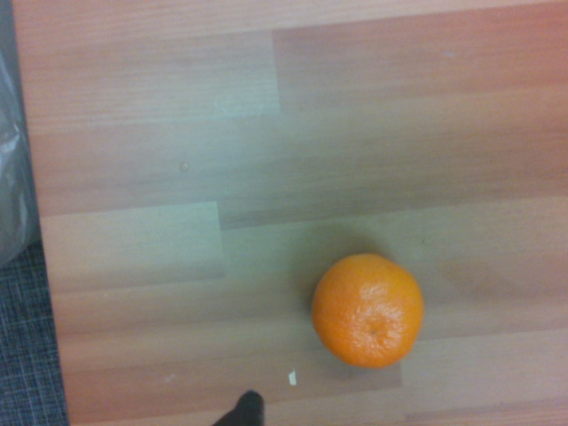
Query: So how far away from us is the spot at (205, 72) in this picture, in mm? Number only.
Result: 296
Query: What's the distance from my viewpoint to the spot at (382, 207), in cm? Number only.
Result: 30.4
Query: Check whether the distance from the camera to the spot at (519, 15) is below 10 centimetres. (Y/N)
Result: N
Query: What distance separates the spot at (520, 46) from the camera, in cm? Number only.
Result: 29.6
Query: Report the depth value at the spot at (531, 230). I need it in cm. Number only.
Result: 30.5
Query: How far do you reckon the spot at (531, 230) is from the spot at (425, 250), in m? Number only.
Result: 0.060
